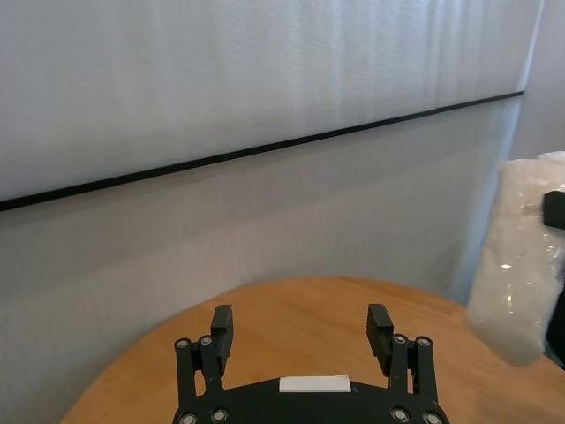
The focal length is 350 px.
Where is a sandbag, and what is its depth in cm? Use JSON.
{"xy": [516, 256], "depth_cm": 18.8}
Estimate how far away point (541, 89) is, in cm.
100.6
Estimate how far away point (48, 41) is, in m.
0.375
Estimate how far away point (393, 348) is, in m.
0.135
